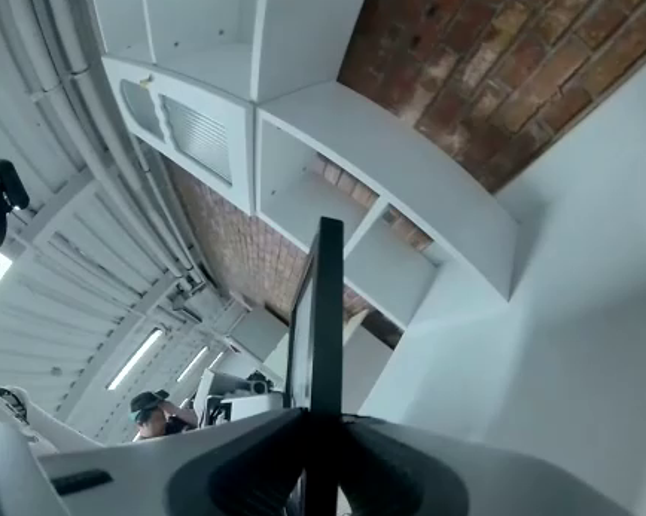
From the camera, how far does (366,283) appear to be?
1.791 ft

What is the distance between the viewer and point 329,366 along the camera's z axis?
100 mm

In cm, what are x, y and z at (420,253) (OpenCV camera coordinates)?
(28.6, -1.9, 63.8)

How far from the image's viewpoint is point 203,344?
385.9 centimetres

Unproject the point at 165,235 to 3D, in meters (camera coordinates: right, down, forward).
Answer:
(-1.528, -0.267, 1.956)

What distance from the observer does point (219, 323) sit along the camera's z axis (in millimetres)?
2994

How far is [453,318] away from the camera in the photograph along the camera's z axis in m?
0.388

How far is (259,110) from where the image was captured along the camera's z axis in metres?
0.335

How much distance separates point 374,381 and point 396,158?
102.8 cm

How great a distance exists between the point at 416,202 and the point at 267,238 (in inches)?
45.62

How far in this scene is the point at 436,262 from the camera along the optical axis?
0.620 meters

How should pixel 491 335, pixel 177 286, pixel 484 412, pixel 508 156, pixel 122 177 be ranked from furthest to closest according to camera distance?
pixel 177 286
pixel 122 177
pixel 508 156
pixel 491 335
pixel 484 412

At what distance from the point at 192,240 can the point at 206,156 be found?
7.730 feet

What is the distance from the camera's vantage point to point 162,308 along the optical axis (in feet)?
10.585

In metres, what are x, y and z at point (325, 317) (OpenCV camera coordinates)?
(0.001, 0.030, 0.109)

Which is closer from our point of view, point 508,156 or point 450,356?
point 450,356

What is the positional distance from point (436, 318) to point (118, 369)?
4155 millimetres

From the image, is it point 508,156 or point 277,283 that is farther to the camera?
point 277,283

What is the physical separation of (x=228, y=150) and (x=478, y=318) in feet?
1.846

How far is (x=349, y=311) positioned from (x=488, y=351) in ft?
3.705

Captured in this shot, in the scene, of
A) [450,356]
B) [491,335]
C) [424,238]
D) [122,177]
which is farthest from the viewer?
[122,177]

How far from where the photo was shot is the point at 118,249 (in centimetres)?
188.5

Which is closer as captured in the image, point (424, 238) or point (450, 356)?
point (450, 356)
